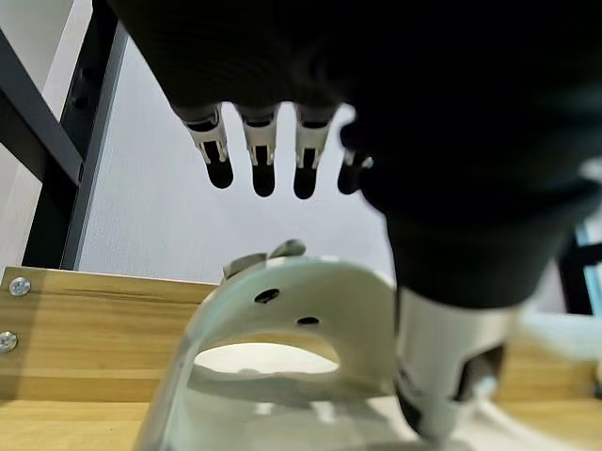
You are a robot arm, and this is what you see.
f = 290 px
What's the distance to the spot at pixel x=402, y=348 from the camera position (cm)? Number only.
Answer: 6.8
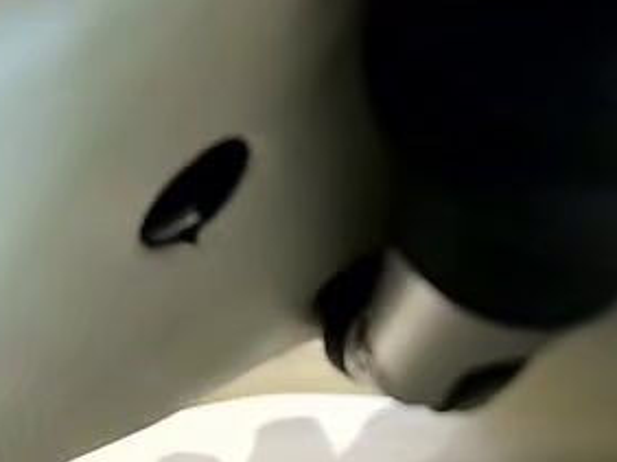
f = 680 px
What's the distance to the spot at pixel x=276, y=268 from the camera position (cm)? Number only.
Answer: 7.5
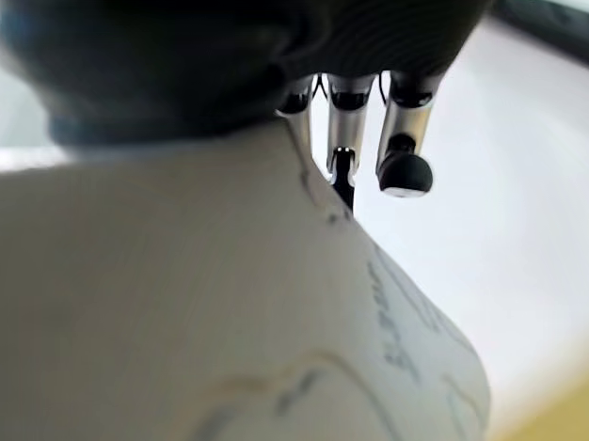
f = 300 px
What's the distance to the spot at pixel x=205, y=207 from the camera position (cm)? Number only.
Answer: 7.1
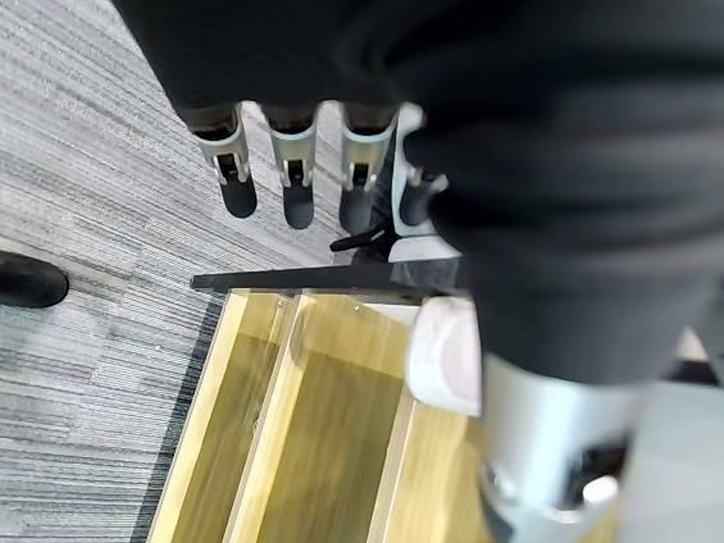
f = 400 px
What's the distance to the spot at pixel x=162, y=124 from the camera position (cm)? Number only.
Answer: 63.7
